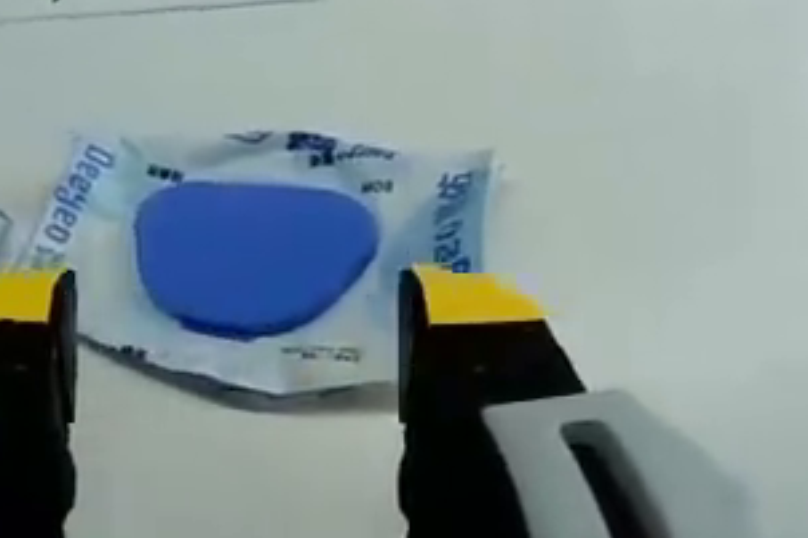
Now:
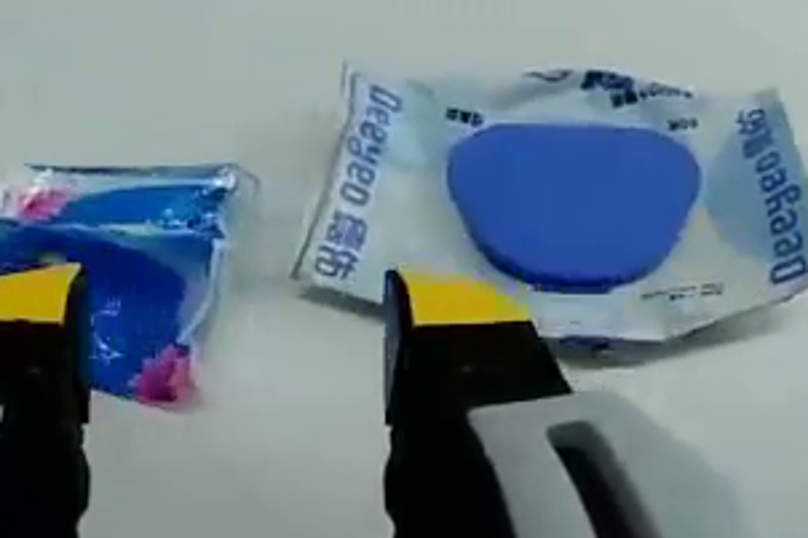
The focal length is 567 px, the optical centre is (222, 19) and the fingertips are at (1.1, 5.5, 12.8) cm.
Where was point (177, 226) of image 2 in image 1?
out of view
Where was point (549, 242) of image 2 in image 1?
[208, 291]
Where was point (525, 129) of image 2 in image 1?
[214, 187]
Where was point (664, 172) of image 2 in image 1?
[339, 234]
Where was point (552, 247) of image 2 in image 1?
[209, 296]
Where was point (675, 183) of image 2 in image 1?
[348, 246]
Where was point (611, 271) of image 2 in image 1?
[258, 322]
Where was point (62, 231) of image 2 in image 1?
out of view
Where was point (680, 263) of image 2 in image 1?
[329, 324]
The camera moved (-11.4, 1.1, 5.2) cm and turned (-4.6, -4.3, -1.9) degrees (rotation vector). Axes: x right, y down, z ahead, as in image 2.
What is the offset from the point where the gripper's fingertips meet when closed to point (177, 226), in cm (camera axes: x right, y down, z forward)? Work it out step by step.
Same point in image 1: out of view, so can't triangulate
Depth by eye ≈ 21.3 cm
Right of the camera ≈ -1.8 cm
Down from the camera ≈ 8.2 cm
From the fingertips = (right, down, depth) - fingertips = (-1.8, 8.2, 21.3) - (1.1, 5.5, 12.8) = (-2.9, 2.7, 8.5) cm
If I closed now, would that point be between the fingertips? no
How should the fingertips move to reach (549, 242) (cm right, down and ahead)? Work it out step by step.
Same point in image 1: (208, 291)
Lens distortion: too large to triangulate
Depth by eye ≈ 17.0 cm
Right of the camera ≈ 11.9 cm
Down from the camera ≈ 8.2 cm
From the fingertips = (right, down, depth) - fingertips = (11.9, 8.2, 17.0) - (1.1, 5.5, 12.8) = (10.8, 2.7, 4.2) cm
If I closed now, would that point be between the fingertips? no
